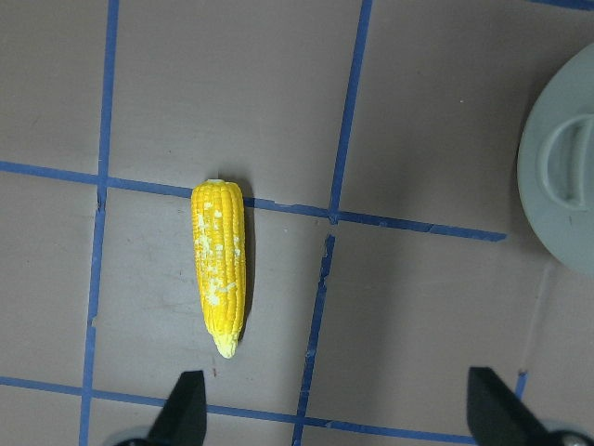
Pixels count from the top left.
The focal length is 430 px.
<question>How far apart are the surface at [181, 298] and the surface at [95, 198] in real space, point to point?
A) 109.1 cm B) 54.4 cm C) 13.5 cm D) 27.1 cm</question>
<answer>C</answer>
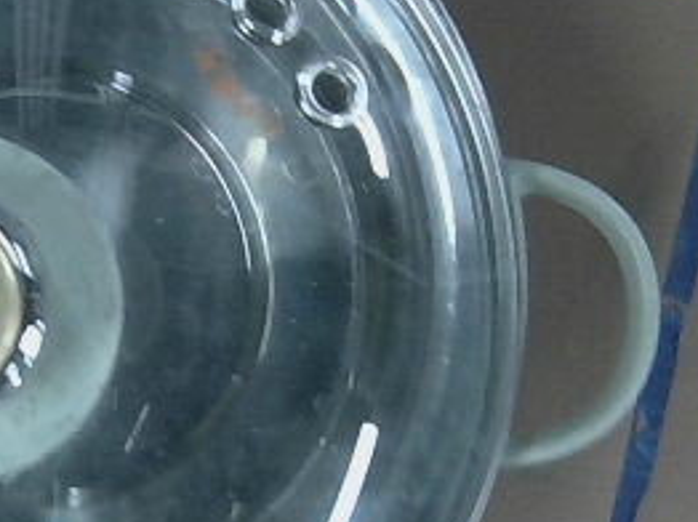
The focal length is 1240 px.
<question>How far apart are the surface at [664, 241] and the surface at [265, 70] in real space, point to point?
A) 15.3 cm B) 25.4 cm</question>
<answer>A</answer>
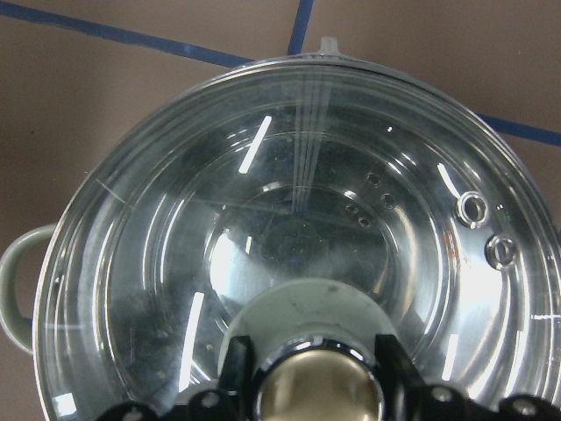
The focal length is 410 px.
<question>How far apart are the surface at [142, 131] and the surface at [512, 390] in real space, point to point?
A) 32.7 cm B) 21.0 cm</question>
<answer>B</answer>
